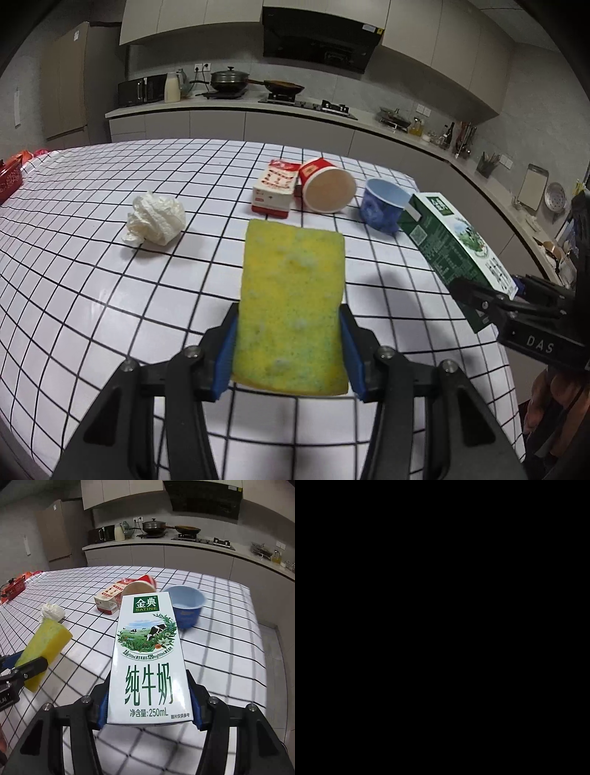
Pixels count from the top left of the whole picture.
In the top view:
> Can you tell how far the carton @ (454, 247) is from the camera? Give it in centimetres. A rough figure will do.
~14 centimetres
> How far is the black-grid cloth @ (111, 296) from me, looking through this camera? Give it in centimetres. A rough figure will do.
~17 centimetres
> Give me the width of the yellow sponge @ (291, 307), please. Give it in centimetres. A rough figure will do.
~5 centimetres
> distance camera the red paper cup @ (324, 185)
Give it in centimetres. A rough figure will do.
~29 centimetres
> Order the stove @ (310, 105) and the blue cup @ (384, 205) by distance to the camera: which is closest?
the blue cup
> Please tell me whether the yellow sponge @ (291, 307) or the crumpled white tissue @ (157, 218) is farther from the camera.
the crumpled white tissue
